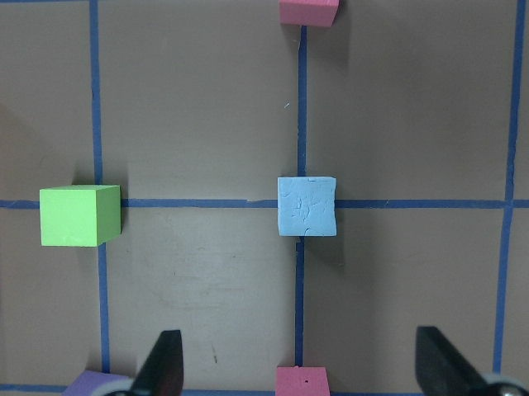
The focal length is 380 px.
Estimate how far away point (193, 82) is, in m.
0.446
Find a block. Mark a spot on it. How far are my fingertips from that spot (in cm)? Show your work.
Where the fingertips would meet: at (296, 336), depth ≈ 16.0 cm
Block: at (79, 214), depth ≈ 40.1 cm
Forward = object depth - fingertip depth = 40.1 - 16.0 = 24.1 cm
Right of the fingertips ≈ -20.8 cm
Down from the fingertips ≈ -4.1 cm
Total distance = sqrt(forward^2 + right^2 + down^2) = sqrt(24.1^2 + (-20.8)^2 + (-4.1)^2) = 32.1 cm
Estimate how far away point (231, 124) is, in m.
0.449
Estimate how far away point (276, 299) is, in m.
0.466
